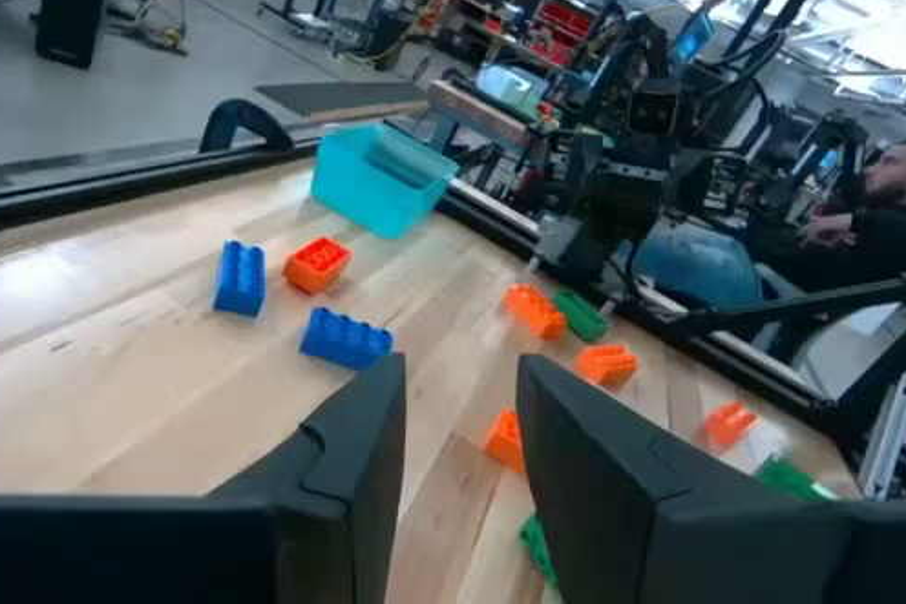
Which way, left or right, should a helper shove the red-orange block @ column 313, row 267, as seen by the camera, so the gap between it and the gripper grows? left
If you were aiming the camera, would you swing it right or left to put the red-orange block @ column 313, row 267 dead centre? left
